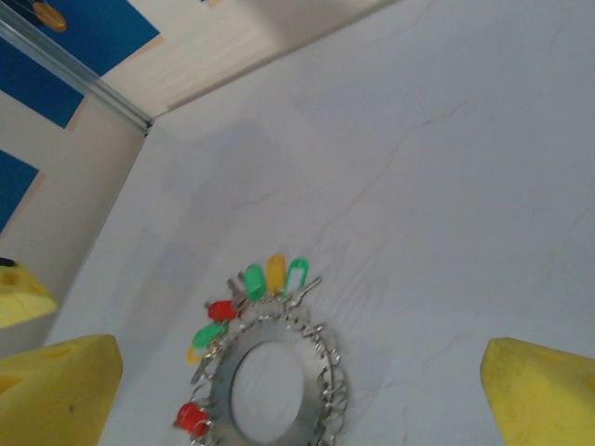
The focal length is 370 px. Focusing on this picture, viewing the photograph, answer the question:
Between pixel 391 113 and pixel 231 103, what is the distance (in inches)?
13.86

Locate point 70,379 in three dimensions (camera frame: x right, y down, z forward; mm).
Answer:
(-47, 33, 75)

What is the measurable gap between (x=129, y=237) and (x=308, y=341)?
0.449 meters

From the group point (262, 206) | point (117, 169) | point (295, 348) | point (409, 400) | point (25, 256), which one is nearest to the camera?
point (409, 400)

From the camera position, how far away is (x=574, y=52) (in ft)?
1.002

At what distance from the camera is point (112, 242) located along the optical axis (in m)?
0.678

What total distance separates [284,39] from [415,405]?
1.958 ft

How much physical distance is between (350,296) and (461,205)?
0.121m

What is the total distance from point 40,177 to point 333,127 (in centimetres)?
65.0

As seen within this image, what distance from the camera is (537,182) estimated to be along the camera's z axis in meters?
0.273

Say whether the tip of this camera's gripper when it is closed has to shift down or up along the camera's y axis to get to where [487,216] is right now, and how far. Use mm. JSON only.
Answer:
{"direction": "up", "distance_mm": 38}

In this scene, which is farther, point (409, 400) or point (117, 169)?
point (117, 169)

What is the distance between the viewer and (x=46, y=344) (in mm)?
645

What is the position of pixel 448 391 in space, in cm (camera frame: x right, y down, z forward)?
(10.3, 11.3, 24.3)

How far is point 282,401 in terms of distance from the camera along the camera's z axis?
31.3 centimetres

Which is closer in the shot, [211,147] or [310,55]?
[310,55]

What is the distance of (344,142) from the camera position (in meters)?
0.424

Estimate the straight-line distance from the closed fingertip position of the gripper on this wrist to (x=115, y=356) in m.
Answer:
0.048

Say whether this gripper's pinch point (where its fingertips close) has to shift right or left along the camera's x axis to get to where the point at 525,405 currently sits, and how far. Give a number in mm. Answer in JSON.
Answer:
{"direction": "right", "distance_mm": 48}

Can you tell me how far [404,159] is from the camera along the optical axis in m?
0.360

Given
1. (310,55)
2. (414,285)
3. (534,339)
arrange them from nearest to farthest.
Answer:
(534,339)
(414,285)
(310,55)

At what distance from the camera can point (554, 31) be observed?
1.071 feet

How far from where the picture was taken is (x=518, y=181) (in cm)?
28.2

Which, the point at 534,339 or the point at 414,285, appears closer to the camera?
the point at 534,339

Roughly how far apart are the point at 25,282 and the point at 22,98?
0.693 metres

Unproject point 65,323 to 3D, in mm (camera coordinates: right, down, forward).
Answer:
(-404, 177, 635)

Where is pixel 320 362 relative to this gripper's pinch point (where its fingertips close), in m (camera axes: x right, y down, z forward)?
(0.019, 0.085, 0.215)
